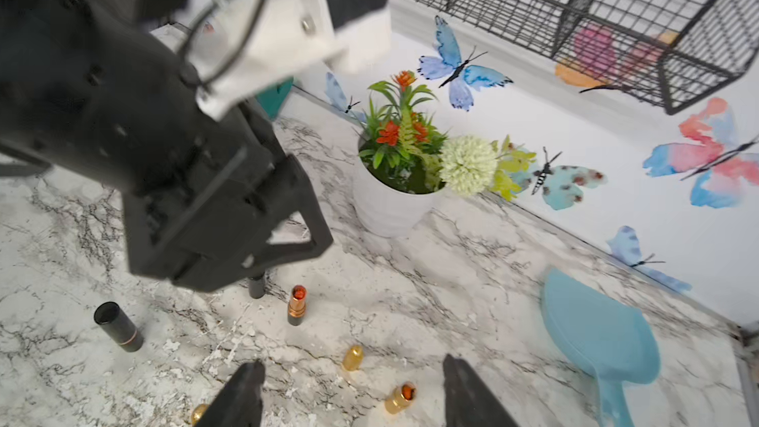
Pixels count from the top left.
Prompt: Measure the gap from the fingertips to the black tube at pixel (110, 318). [centimeters] No need to be exact. Return JSON.
Response: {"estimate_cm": 29}

Prompt: How far do I need to slide sideways to line up with the gold tube at pixel (404, 394)? [centimeters] No need to be exact. Return JSON. Count right as positive.
Response: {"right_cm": 6}

Prompt: How big a vertical shift, in the end effector's frame, aims the gripper at the gold tube at pixel (404, 394)? [centimeters] No need to be exact. Return JSON. Count up as positive.
Response: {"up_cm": -22}

